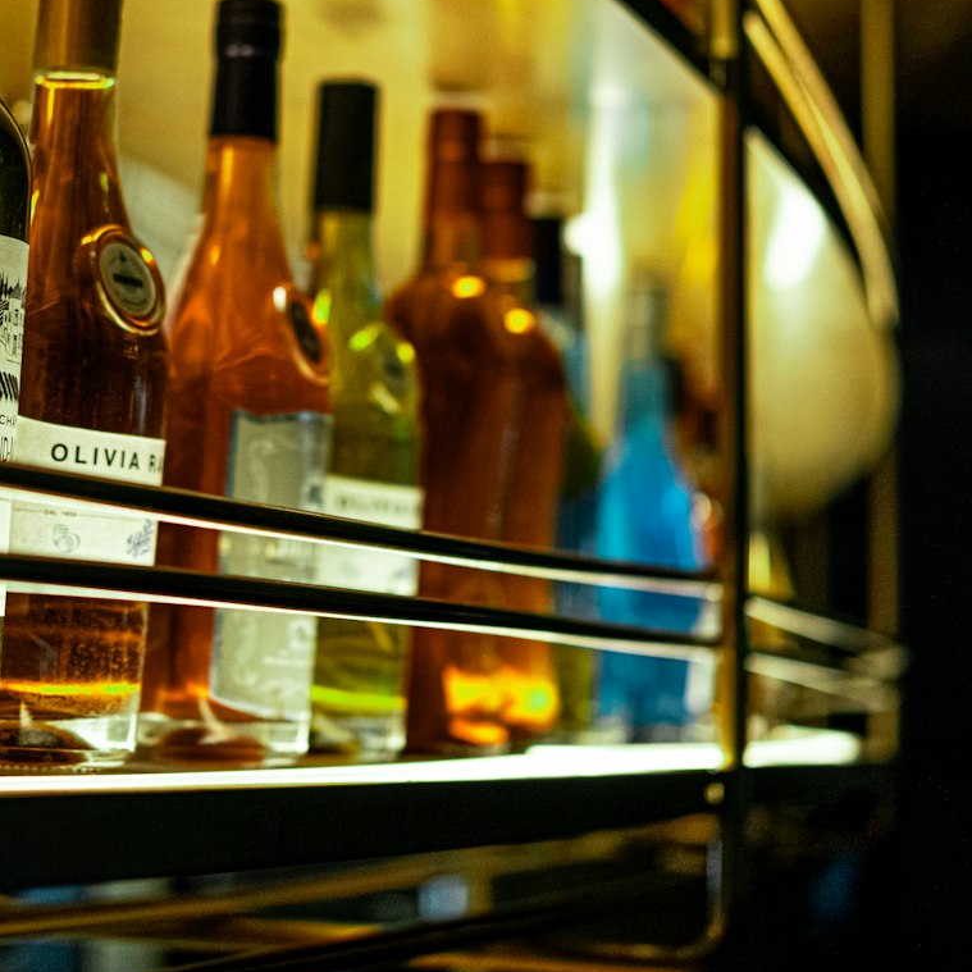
Measure the blue glass bottle @ column 646, row 533 for me, longest side. Give it in cm. Answer: Approximately 28.4 cm
Say the depth of the orange-tinted bottle @ column 82, row 374. Give it in cm. Answer: Approximately 107.2 cm
From this vantage point, how far off is the blue glass bottle @ column 646, row 533 in cm? Answer: Approximately 190.4 cm
